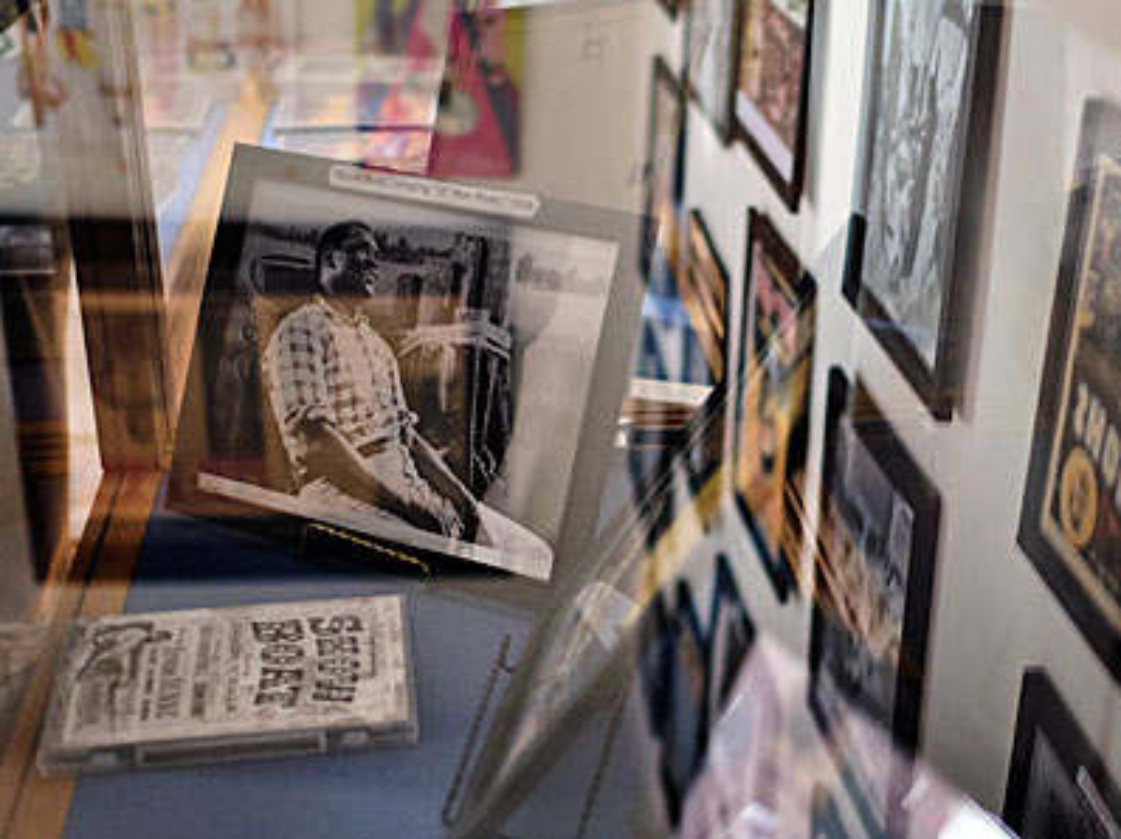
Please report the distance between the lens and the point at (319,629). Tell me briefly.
About 1108 mm.

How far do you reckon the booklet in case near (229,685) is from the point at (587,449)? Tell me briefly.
approx 216 mm

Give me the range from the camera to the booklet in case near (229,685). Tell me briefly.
Roughly 1069 mm.

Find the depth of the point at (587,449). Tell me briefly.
Maybe 1113 mm.

